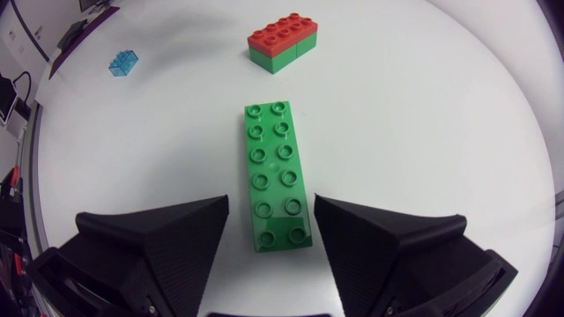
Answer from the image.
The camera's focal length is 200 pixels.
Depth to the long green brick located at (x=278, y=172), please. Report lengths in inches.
4.6in.
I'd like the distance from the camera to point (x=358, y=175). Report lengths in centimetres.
13.2cm.
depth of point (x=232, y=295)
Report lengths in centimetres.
10.3cm.
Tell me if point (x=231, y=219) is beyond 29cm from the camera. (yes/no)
No.
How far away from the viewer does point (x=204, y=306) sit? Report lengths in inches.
3.9in.
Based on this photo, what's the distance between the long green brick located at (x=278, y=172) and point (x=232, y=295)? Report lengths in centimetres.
8.8cm.
